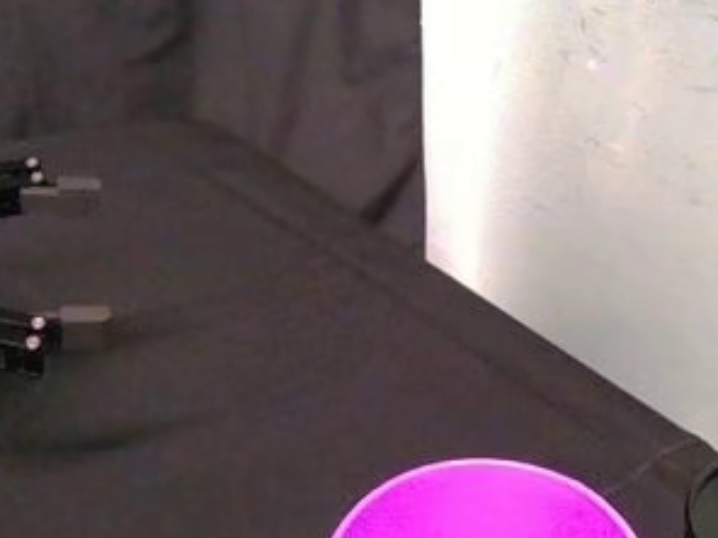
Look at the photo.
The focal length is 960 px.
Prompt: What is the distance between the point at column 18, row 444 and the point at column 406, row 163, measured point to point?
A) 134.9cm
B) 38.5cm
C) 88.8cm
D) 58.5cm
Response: D)

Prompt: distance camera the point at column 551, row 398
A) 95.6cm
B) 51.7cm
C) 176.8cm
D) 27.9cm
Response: B)

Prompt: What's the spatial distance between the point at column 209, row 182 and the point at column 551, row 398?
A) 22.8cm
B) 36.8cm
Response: B)

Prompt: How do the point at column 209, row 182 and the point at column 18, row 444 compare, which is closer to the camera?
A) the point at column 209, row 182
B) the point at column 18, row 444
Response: B)

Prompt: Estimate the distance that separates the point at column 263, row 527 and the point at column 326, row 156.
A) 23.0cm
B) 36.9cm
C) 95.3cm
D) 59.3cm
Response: D)

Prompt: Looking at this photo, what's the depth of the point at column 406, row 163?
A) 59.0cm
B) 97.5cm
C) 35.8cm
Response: B)

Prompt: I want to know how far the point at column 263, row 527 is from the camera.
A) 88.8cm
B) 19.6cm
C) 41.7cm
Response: C)

